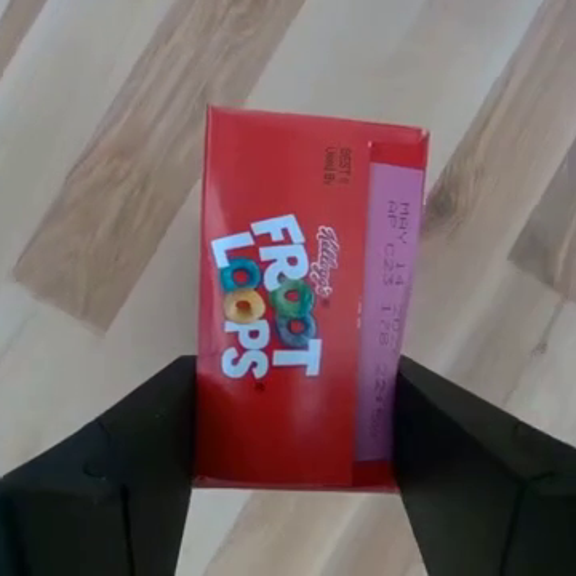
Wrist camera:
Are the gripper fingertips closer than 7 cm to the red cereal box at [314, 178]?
Yes
